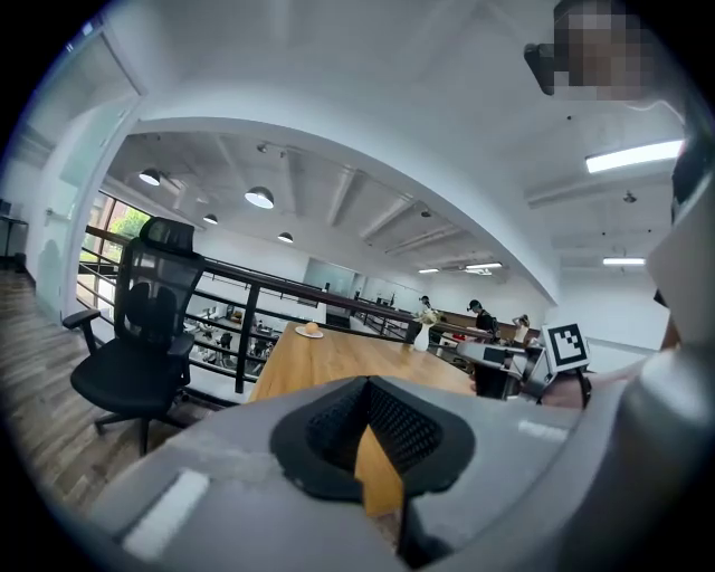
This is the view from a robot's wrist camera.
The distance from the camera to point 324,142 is 3.8 feet.
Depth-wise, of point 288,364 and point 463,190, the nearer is point 288,364.
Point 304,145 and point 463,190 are 5.6 feet apart.
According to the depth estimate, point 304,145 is 3.9 feet from the camera.
